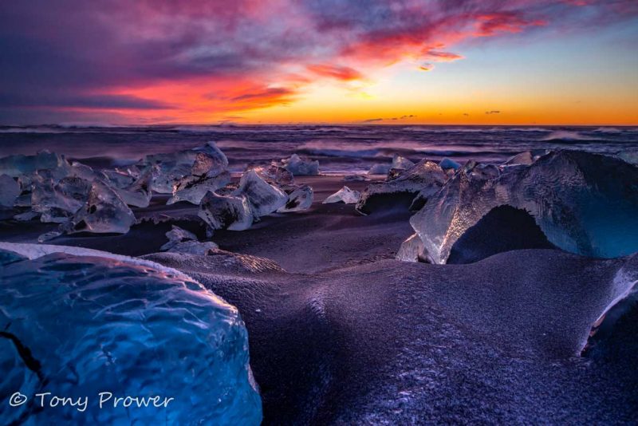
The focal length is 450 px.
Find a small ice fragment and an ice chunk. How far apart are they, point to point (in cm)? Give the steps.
Small ice fragment: pixel (101, 213), depth ~ 379.5 cm
Ice chunk: pixel (403, 186), depth ~ 432.7 cm
Difference in the image plane ~ 267.4 cm
Depth difference = 432.7 - 379.5 = 53.2 cm
Straight-line distance = sqrt(difference in the image plane**2 + depth difference**2) = sqrt(267.4**2 + 53.2**2) = 272.6 cm
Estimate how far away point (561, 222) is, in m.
2.410
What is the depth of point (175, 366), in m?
1.422
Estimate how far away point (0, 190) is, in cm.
498.7
